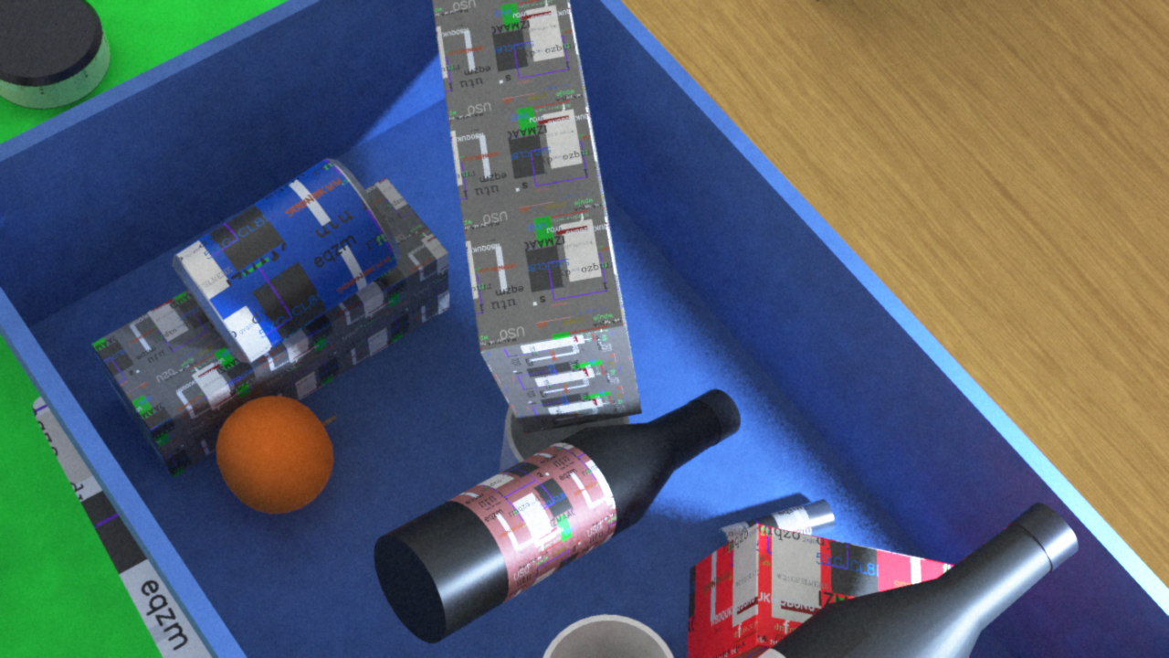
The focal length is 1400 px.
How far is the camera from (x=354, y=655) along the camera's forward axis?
0.82 m

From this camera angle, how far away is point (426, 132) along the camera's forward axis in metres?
0.99

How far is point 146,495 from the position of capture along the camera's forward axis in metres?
0.85

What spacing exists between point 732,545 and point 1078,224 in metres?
1.33

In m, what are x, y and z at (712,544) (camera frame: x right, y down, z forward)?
(0.080, 0.135, 0.876)

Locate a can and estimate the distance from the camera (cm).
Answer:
(288, 259), 77.0 cm

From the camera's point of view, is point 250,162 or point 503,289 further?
point 250,162

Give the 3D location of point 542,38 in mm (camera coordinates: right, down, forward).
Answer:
(-22, -147, 711)

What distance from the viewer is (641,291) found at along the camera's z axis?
952 millimetres

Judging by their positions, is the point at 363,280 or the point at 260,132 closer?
the point at 363,280

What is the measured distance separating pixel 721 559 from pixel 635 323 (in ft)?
0.76

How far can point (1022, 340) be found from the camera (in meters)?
1.82

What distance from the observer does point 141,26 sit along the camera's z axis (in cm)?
101.4

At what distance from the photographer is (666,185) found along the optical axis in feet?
2.98

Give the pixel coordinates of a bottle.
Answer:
[538,515]

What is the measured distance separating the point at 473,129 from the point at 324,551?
0.975 feet

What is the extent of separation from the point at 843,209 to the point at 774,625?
1249 mm

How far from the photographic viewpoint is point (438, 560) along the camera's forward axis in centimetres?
68.1

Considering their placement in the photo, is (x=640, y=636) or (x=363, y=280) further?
(x=363, y=280)
